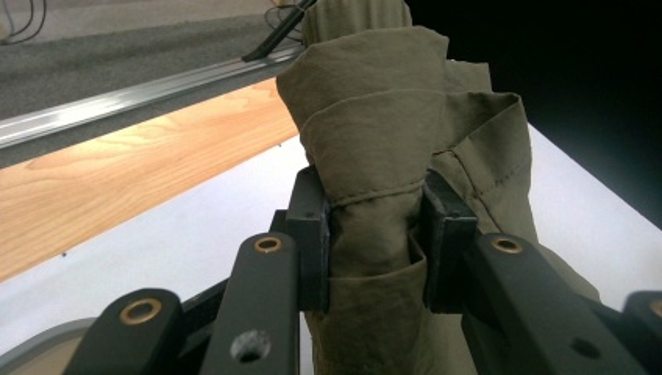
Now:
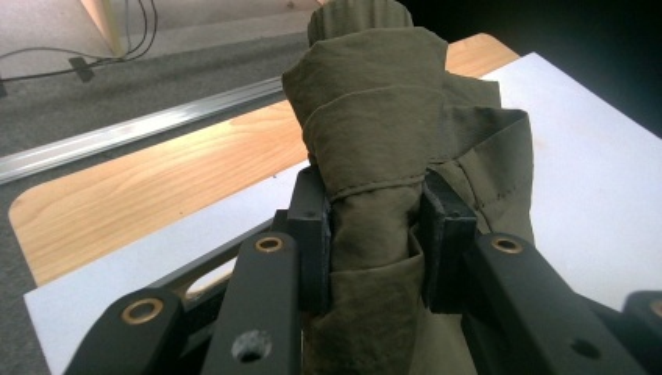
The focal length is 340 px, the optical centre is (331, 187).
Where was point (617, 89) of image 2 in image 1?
[538, 100]
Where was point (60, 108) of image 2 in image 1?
out of view
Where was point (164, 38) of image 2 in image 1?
[64, 18]
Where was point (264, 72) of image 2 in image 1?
[188, 62]
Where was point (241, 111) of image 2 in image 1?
[157, 107]
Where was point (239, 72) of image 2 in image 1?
[157, 61]
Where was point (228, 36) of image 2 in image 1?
[146, 19]
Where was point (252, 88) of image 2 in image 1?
[171, 80]
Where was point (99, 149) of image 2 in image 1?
out of view
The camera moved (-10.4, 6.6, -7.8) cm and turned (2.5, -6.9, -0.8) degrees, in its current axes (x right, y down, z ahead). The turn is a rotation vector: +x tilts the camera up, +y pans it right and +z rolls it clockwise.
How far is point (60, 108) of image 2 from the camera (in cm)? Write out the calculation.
Same point in image 1: out of view, so can't triangulate
Estimated depth ≈ 116.8 cm
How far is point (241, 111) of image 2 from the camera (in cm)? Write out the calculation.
Same point in image 1: (157, 107)
Lens distortion: small
Without the rotation = (157, 107) rotated by (-2.5, 6.9, 0.8) degrees = (208, 124)
Parallax in x = 208 - 241 = -33 px
Pixels from centre = 208 - 331 = -123 px
Depth = (focal length · move right - pixels from centre · move ahead) / parallax = (340 · (-10.4) - (-123) · (-7.8)) / (-33) = (-3536 - 959.4) / (-33) = -4495.4 / (-33) = 136.2 cm
